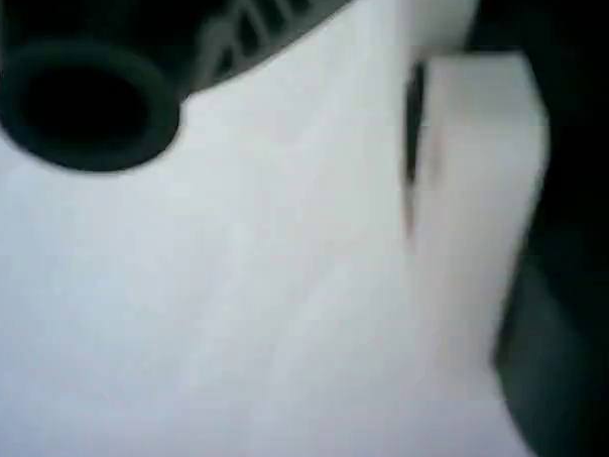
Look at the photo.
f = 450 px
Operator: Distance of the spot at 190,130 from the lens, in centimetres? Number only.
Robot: 22.4
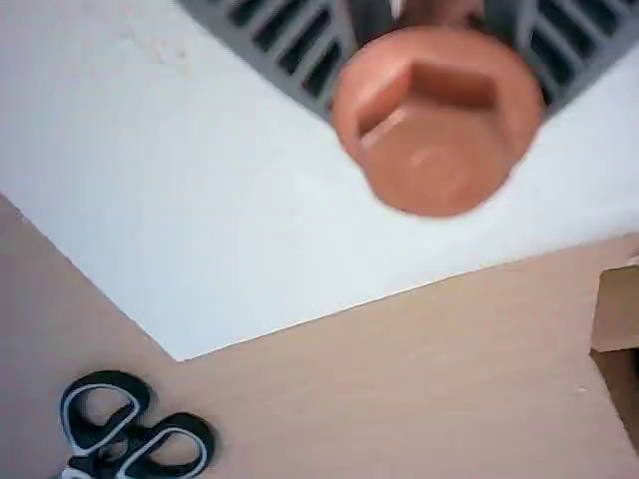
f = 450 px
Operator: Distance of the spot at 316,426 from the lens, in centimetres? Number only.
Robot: 27.4
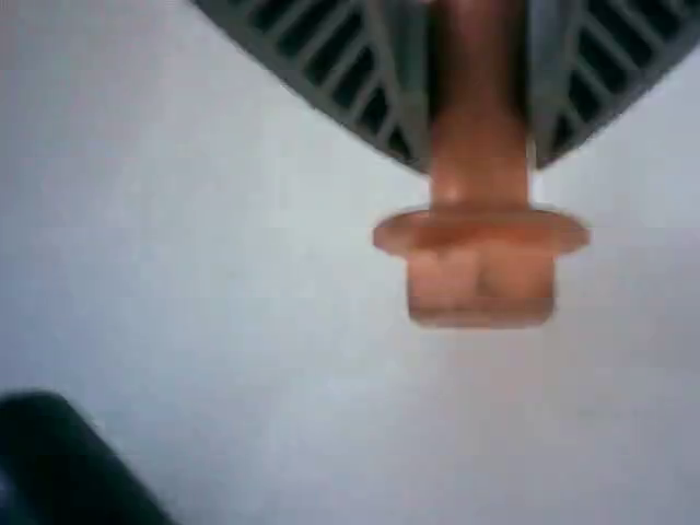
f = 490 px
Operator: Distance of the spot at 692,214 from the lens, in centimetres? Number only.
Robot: 14.1
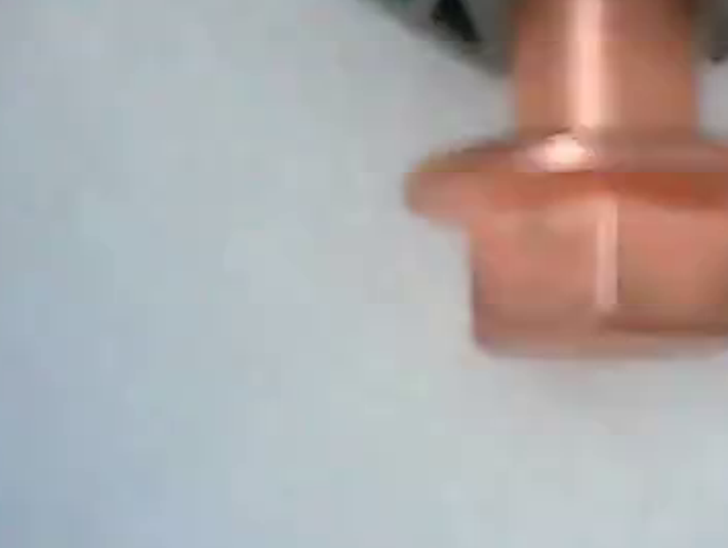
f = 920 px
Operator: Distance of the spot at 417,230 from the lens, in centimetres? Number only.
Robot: 13.0
